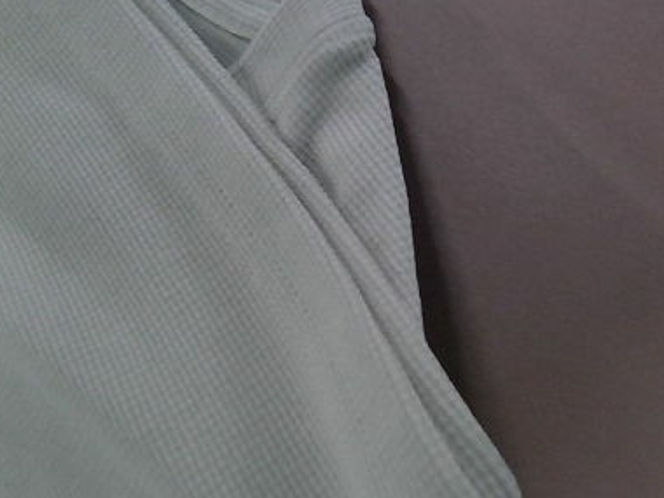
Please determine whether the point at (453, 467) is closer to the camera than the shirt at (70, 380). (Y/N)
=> Y
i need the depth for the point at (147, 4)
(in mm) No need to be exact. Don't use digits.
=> Two hundred thirty millimetres
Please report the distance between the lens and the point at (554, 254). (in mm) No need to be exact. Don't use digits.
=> Two hundred eleven millimetres
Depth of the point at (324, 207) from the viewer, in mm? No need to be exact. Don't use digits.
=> One hundred ninety-seven millimetres
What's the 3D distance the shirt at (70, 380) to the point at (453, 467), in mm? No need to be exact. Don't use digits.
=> One hundred seven millimetres
